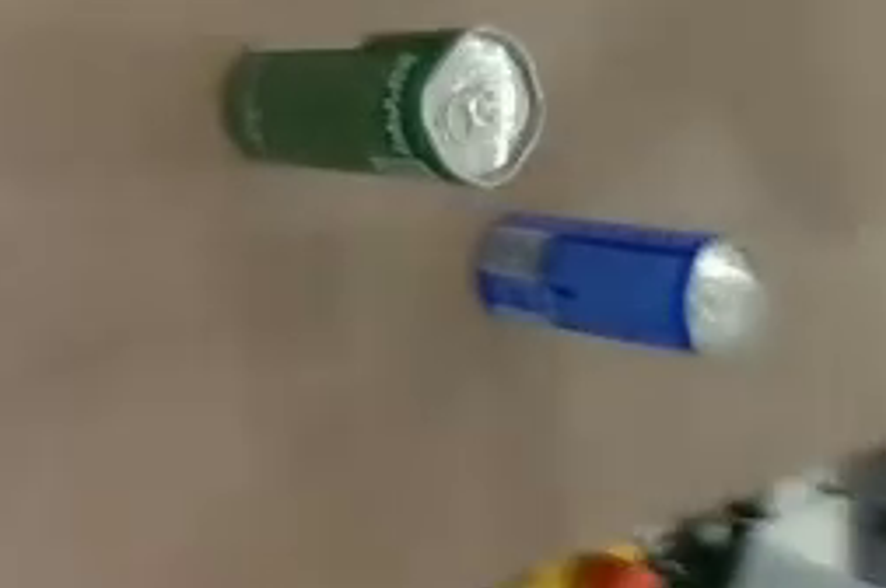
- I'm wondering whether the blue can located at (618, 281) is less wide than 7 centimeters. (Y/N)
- Y
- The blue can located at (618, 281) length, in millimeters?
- about 142 millimeters
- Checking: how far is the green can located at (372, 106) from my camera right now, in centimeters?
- about 42.9 centimeters
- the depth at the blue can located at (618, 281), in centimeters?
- about 55.5 centimeters
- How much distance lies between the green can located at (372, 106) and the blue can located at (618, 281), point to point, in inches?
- about 6.5 inches
